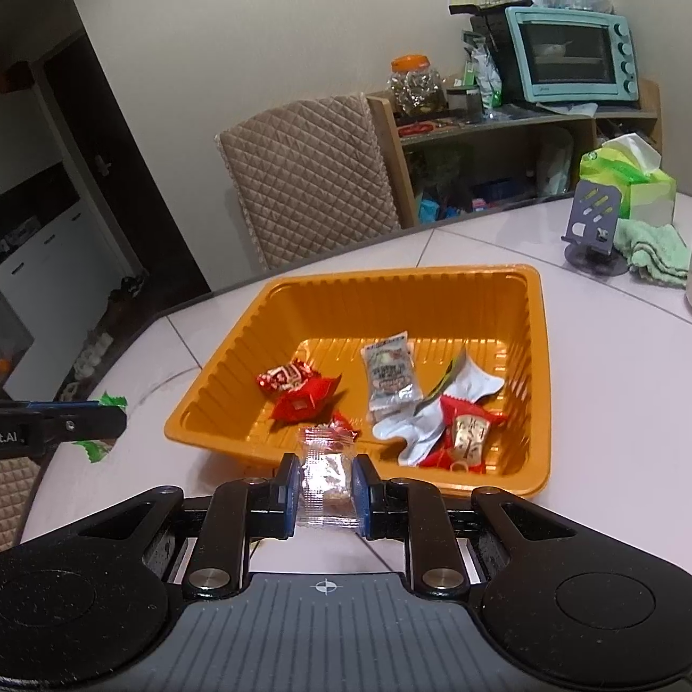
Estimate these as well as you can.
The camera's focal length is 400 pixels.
- how long the red snack packet at (x=298, y=404) is?
A) 4.1 inches
B) 2.6 inches
C) 1.6 inches
- B)
- Which one's nearer, the red snack packet at (x=298, y=404) or the orange tray?
A) the red snack packet
B) the orange tray
- A)
- What is the depth value of the green cloth at (x=659, y=253)?
A) 18.5 inches
B) 12.4 inches
- B)
- Check whether the width of the red snack packet at (x=298, y=404) is under 2 inches.
A) Yes
B) No
- A)
